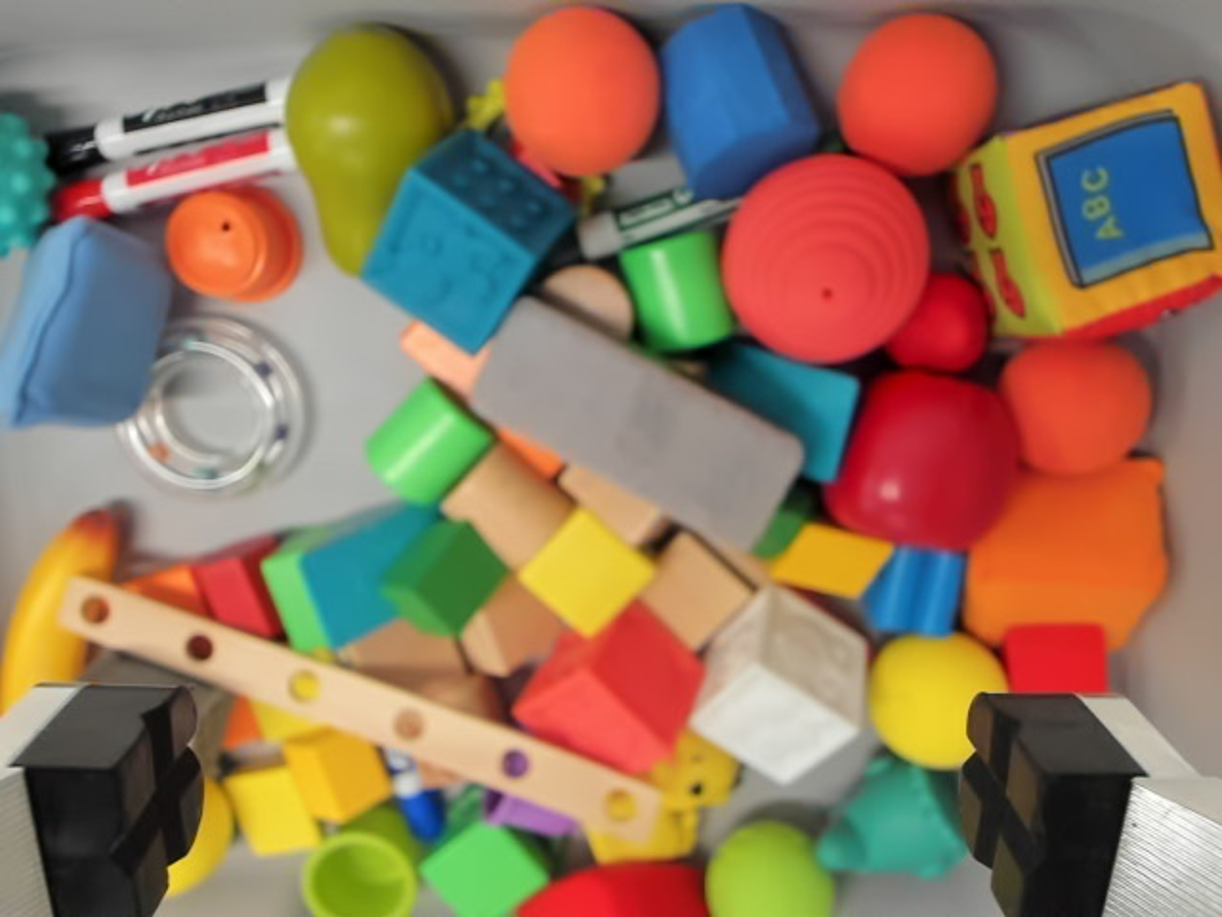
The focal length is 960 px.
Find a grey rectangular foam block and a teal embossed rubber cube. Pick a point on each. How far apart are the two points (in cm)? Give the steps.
Grey rectangular foam block: pixel (640, 421), depth ~ 37.4 cm
Teal embossed rubber cube: pixel (463, 234), depth ~ 35.3 cm
Difference across the image ~ 9.4 cm
Depth difference = 37.4 - 35.3 = 2.1 cm
Total distance = sqrt(difference across the image**2 + depth difference**2) = sqrt(9.4**2 + 2.1**2) = 9.6 cm
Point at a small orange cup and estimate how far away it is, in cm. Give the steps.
Location: (233, 243)
Edges: (233, 186), (233, 300)
Size in the image = 300 - 186 = 114 px
Real size ~ 4.9 cm
Distance from the camera = focal length * real size / size in the image = 960 * 4.9 / 114 = 41.3 cm
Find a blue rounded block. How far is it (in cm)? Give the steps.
Location: (739, 94)
Edges: (665, 123), (800, 74)
Size in the image = sqrt((800 - 665)**2 + (123 - 74)**2) = 144 px
Real size ~ 5.5 cm
Distance from the camera = focal length * real size / size in the image = 960 * 5.5 / 144 = 36.7 cm
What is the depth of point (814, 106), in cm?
41.2
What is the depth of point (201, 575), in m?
0.437
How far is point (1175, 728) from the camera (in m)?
0.450
